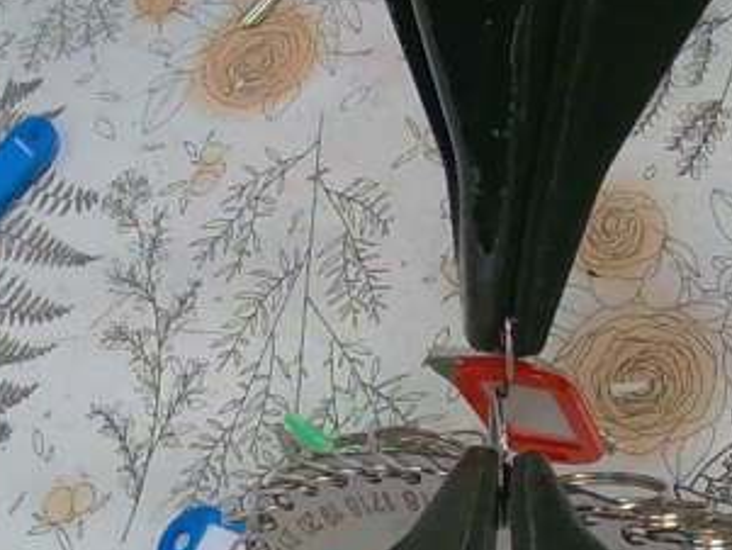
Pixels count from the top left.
<question>What's the camera's distance to point (151, 144)?
A: 15.6 centimeters
B: 139.6 centimeters
C: 32.4 centimeters
D: 67.3 centimeters</question>
<answer>C</answer>
<question>If I'm looking through this camera, how far away is point (54, 264)?
A: 19.1 centimeters
B: 31.6 centimeters
C: 11.6 centimeters</question>
<answer>B</answer>
<question>Give an estimate of the distance between point (176, 105) and point (531, 40).
A: 23.8 centimeters
B: 16.8 centimeters</question>
<answer>A</answer>
<question>Depth estimate for point (531, 40), please.
A: 18.0 centimeters
B: 10.6 centimeters</question>
<answer>B</answer>
<question>What depth would a depth sensor at the camera report for point (176, 105)?
A: 32.8 centimeters
B: 16.3 centimeters
C: 66.3 centimeters</question>
<answer>A</answer>
